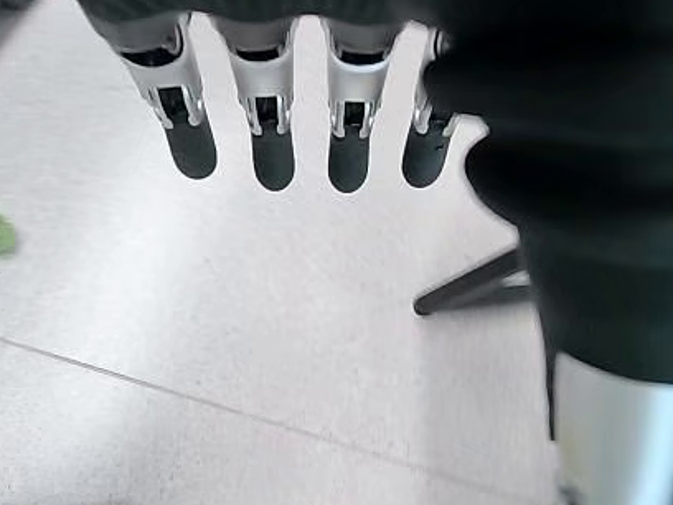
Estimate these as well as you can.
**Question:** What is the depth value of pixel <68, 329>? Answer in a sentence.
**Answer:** Pixel <68, 329> has a depth from the camera of 610 mm.

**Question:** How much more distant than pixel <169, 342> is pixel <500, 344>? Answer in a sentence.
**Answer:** From the camera, pixel <500, 344> is more distant than pixel <169, 342> by 161 mm.

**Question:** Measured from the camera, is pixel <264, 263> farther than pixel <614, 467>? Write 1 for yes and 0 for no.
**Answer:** 1

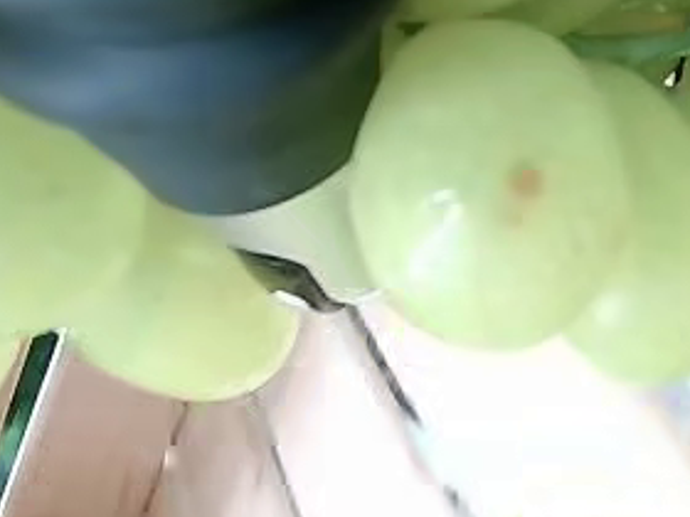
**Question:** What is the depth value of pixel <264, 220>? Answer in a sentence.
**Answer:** Pixel <264, 220> has a depth from the camera of 81 mm.

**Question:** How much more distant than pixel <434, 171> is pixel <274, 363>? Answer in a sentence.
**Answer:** From the camera, pixel <274, 363> is more distant than pixel <434, 171> by 46 mm.

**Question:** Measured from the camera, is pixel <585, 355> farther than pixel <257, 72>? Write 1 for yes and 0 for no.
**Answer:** 1

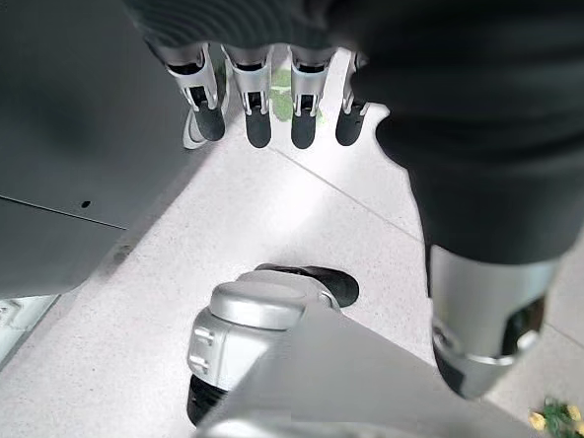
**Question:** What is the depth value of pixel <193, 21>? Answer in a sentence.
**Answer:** Pixel <193, 21> has a depth from the camera of 77 mm.

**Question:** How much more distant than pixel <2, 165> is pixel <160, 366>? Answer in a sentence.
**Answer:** From the camera, pixel <160, 366> is more distant than pixel <2, 165> by 252 mm.

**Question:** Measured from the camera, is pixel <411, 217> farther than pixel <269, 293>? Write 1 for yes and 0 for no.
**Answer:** 1

